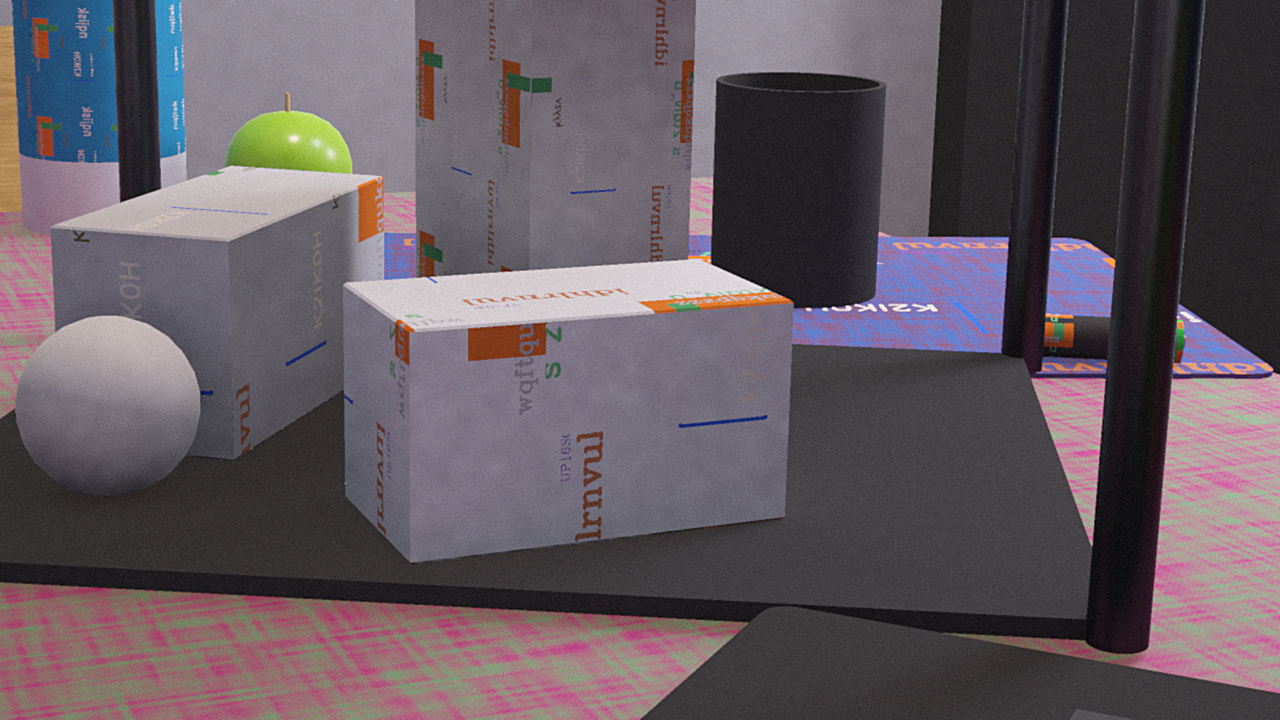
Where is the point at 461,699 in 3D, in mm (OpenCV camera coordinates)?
(-46, 87, 546)

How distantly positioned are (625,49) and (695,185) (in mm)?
605

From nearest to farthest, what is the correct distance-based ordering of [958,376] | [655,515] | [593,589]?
[593,589] < [655,515] < [958,376]

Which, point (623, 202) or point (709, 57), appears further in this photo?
point (709, 57)

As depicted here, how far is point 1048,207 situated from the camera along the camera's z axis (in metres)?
0.864

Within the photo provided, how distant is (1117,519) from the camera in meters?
0.572

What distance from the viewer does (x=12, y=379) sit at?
841 millimetres

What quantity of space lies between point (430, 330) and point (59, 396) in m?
0.125

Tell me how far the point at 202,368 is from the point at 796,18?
121.25 inches

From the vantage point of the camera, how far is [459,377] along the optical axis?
2.001ft

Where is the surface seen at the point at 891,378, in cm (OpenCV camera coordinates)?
(10.0, 0.7, 84.1)

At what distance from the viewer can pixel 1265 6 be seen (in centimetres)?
318.5

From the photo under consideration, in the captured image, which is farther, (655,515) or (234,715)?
(655,515)

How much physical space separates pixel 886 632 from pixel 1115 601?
6.5 centimetres

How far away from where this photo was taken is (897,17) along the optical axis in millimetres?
3636

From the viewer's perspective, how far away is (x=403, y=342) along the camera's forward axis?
23.88 inches

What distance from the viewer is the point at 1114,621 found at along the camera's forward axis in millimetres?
578
